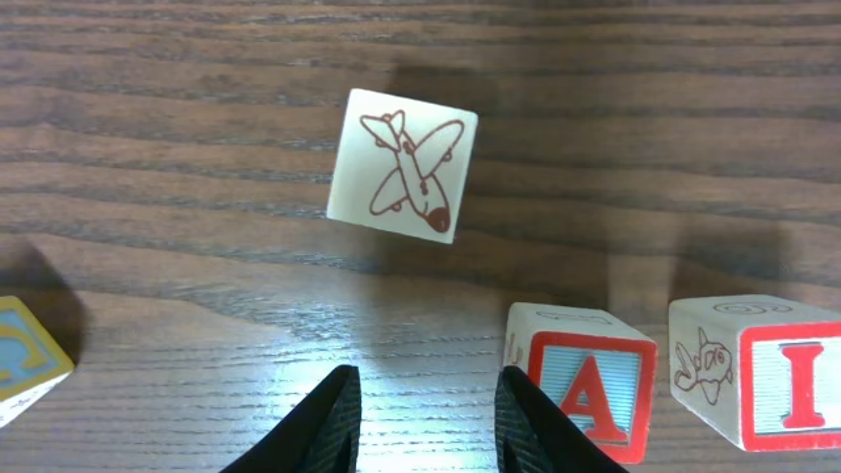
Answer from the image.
How far off is the dragonfly block @ (36, 365) from whoever took this picture? Answer in centimeters. Answer in a sentence.
The picture puts the dragonfly block @ (36, 365) at a depth of 12.0 centimeters.
How far sideways must you move the gripper to be aligned with the dragonfly block @ (36, 365)? Answer in centimeters. Answer in a sentence.
The lateral shift required before the jaws line up with the dragonfly block @ (36, 365) is 10.9 centimeters left.
